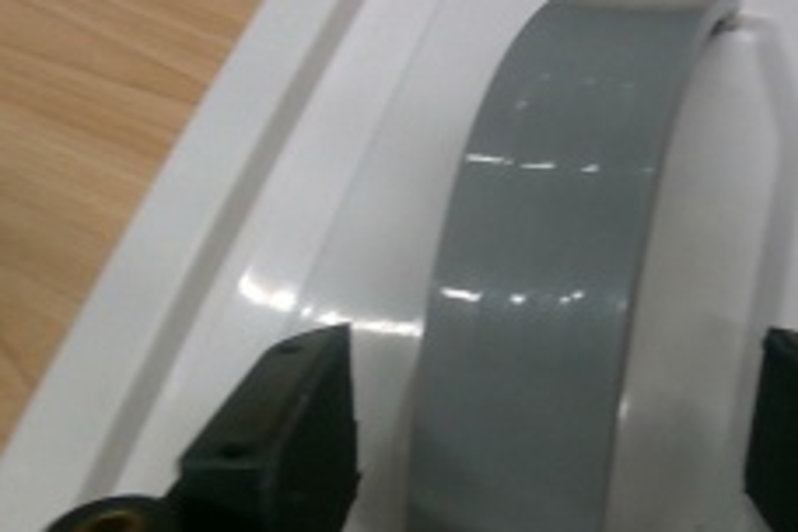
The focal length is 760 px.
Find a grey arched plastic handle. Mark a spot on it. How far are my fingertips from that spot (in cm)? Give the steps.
Where the fingertips would meet: pixel (538, 393), depth ~ 11.2 cm
Grey arched plastic handle: pixel (537, 264), depth ~ 8.7 cm
Forward = object depth - fingertip depth = 8.7 - 11.2 = -2.5 cm
Right of the fingertips ~ -0.2 cm
Down from the fingertips ~ -1.6 cm
Straight-line distance = sqrt(forward**2 + right**2 + down**2) = sqrt((-2.5)**2 + (-0.2)**2 + (-1.6)**2) = 3.0 cm
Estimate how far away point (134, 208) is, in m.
0.152
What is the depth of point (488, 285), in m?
0.088
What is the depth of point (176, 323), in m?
0.129
